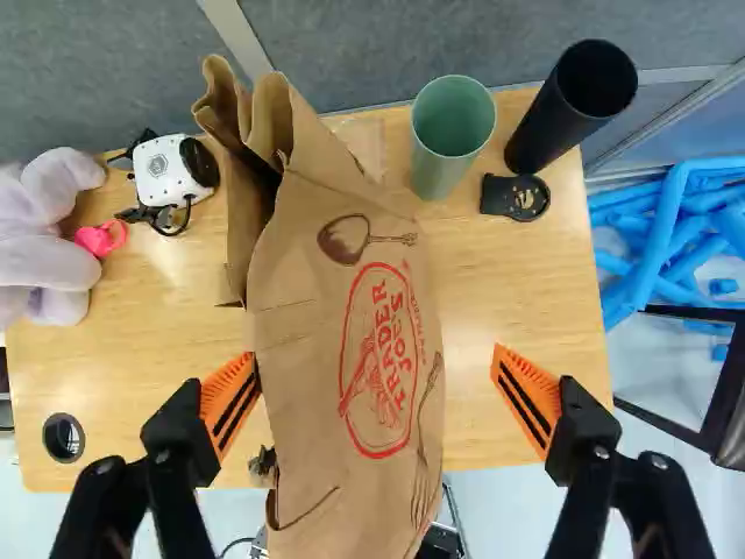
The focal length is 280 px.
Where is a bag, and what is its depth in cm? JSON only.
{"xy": [345, 340], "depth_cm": 21.6}
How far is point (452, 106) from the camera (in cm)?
32.5
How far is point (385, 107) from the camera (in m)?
0.511
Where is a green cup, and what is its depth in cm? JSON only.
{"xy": [454, 113], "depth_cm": 33.4}
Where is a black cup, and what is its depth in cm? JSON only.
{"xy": [590, 84], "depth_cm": 32.0}
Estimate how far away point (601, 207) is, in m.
1.020
